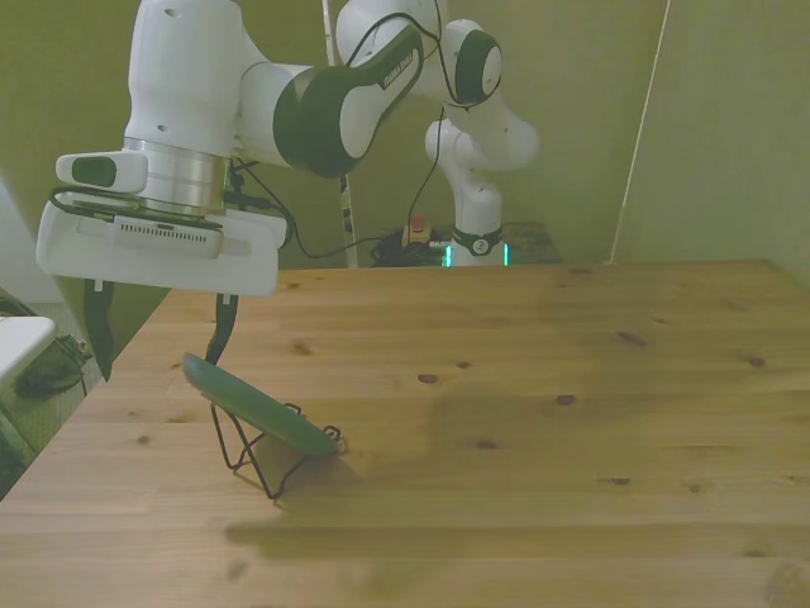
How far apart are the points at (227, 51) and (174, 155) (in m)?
0.097
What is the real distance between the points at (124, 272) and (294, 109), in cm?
20.8
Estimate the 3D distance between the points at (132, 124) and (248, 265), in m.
0.148
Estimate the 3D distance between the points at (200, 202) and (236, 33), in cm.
14.4
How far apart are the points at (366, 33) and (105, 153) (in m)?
0.319
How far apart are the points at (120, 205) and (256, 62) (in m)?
0.185
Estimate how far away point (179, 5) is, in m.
0.379
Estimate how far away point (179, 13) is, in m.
0.380
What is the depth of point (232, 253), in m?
0.462
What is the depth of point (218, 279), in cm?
46.3
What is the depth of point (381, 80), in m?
0.483
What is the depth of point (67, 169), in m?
0.390
